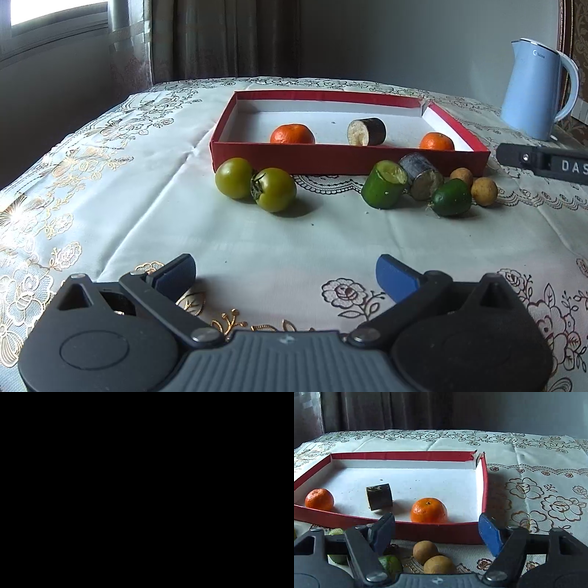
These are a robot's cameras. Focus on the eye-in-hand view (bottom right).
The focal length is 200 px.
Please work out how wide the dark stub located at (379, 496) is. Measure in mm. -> 34
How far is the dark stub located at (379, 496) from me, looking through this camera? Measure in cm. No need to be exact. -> 27
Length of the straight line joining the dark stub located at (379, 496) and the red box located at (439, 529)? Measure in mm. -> 107
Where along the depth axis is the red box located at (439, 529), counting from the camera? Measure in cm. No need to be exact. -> 21
